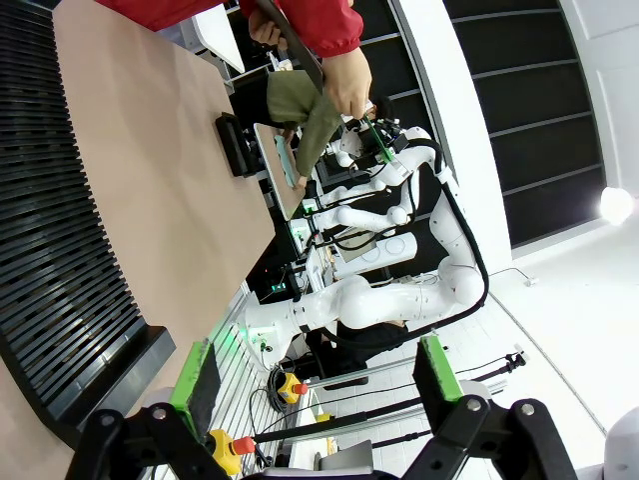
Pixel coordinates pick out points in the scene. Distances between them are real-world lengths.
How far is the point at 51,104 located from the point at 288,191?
2031 mm

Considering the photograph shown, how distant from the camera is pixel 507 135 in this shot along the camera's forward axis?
449.0 cm

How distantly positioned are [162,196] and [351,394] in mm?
3418

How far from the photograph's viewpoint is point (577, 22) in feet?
11.88

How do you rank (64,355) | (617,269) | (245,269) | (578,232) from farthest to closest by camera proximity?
(578,232) > (617,269) > (245,269) > (64,355)

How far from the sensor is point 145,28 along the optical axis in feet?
1.86

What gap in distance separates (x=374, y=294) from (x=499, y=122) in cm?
453.1

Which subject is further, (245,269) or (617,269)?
(617,269)

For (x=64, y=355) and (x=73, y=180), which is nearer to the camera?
(x=64, y=355)

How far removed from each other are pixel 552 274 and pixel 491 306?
102.8 centimetres

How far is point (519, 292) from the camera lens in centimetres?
411.0

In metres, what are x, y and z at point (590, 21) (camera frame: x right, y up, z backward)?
(3.870, 3.188, -3.354)

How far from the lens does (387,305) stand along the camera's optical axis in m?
1.04

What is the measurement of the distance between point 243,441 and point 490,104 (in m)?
5.08

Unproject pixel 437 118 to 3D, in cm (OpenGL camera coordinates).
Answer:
(157.1, 167.7, -442.8)

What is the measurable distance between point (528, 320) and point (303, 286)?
2742 millimetres

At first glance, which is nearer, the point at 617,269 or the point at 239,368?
the point at 239,368

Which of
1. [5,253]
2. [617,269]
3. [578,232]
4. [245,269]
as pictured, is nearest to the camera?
[5,253]

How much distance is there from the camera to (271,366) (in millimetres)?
1079

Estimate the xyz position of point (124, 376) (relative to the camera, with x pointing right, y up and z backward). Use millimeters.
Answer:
(-176, -119, -281)

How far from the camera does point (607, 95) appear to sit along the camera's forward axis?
12.415 feet

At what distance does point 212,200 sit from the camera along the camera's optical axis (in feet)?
2.43

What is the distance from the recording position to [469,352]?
11.504ft
